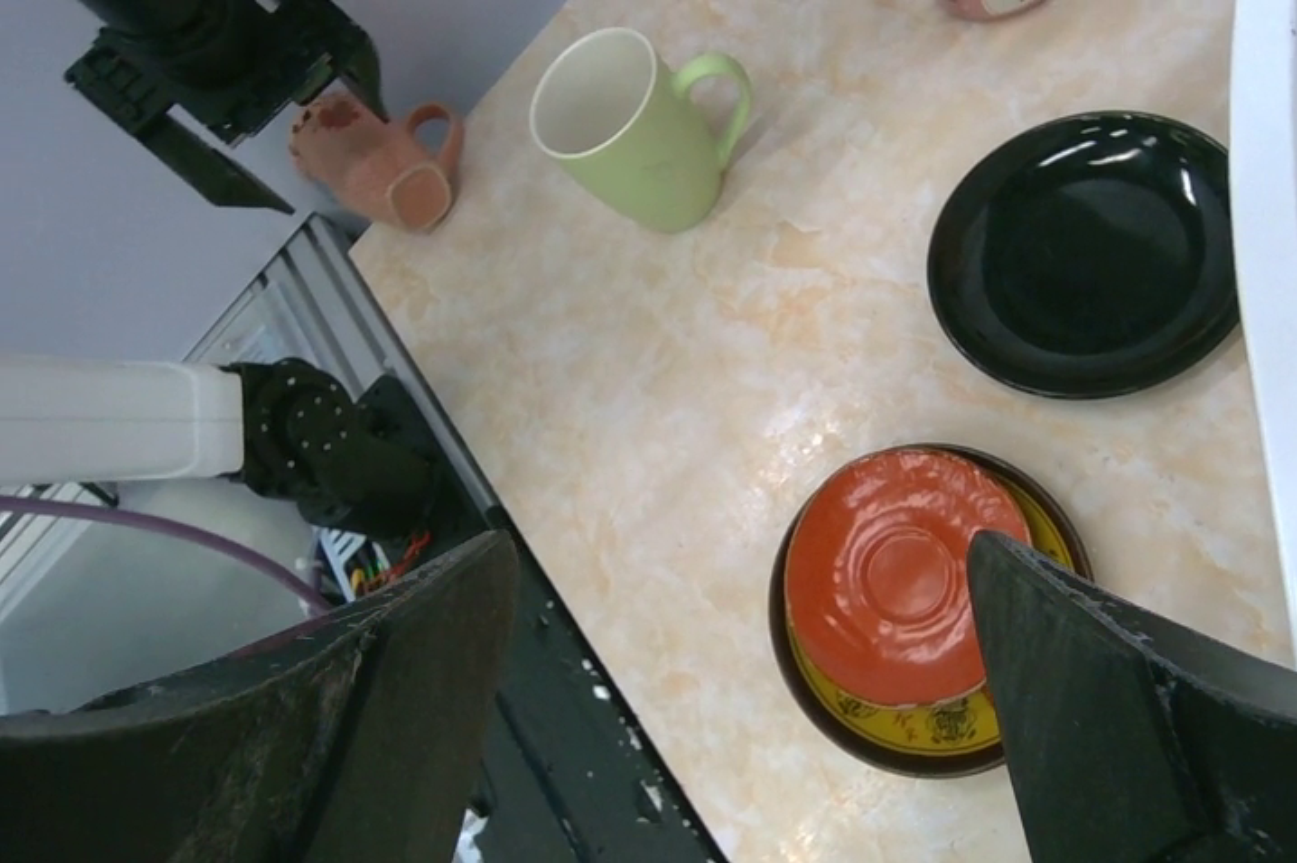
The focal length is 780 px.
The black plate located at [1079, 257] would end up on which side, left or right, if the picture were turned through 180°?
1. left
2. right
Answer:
1
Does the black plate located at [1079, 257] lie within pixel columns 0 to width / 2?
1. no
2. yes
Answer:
1
